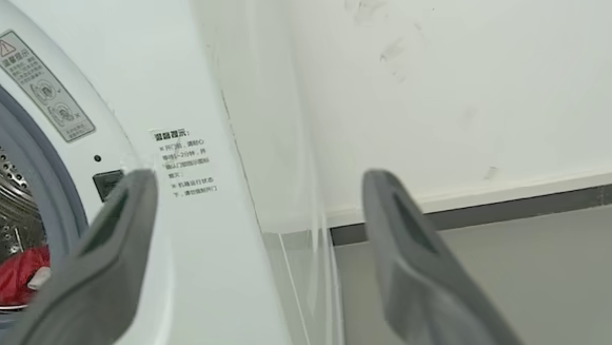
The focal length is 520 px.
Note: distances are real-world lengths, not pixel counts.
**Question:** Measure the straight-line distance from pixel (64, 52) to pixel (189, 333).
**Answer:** 22.3 centimeters

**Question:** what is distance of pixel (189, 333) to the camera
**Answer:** 39.1 centimeters

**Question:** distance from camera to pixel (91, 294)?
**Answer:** 7.7 centimeters

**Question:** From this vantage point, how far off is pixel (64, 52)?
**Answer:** 29.4 centimeters

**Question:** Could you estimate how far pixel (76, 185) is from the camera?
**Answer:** 35.9 centimeters

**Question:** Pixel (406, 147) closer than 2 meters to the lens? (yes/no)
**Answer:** Yes

